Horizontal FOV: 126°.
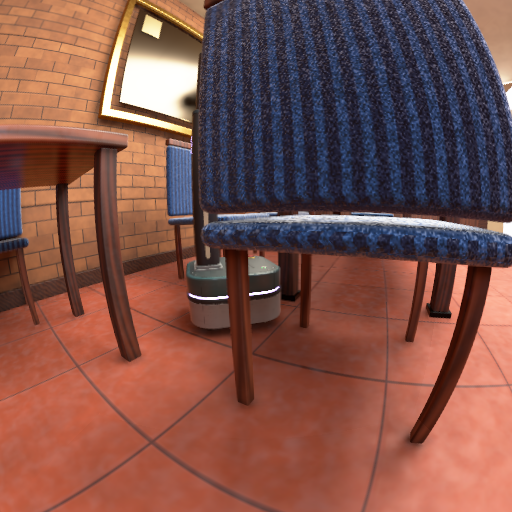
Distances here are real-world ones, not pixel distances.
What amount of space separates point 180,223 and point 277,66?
1.353 metres

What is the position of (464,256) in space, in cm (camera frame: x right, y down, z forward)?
(27.2, 0.1, 21.8)

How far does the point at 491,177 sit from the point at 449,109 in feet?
0.341

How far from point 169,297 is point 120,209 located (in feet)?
3.399

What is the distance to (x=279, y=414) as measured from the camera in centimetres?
47.5

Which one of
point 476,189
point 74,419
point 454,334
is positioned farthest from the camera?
point 74,419

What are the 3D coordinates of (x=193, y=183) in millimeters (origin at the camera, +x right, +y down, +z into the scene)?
(-251, -291, 881)

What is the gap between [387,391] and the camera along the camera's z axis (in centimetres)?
49.4

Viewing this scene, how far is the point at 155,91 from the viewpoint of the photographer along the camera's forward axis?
1763mm

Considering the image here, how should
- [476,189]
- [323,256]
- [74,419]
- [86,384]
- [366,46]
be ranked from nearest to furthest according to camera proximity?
[476,189]
[366,46]
[74,419]
[86,384]
[323,256]

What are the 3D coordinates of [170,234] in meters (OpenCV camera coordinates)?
(-0.889, -0.224, 2.304)

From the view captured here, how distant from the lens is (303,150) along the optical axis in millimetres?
301

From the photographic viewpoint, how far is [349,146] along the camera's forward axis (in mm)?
269

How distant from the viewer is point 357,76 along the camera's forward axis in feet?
0.775

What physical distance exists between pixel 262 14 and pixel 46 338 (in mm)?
1342

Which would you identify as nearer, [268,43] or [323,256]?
[268,43]

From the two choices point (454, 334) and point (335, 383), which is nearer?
point (454, 334)

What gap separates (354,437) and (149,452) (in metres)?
0.449

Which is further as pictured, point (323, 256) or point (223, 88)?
point (323, 256)

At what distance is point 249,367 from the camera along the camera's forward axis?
49.5 cm

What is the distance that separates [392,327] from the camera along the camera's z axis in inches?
32.83

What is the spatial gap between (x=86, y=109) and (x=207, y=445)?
2241 mm

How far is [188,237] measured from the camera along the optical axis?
8.334 feet
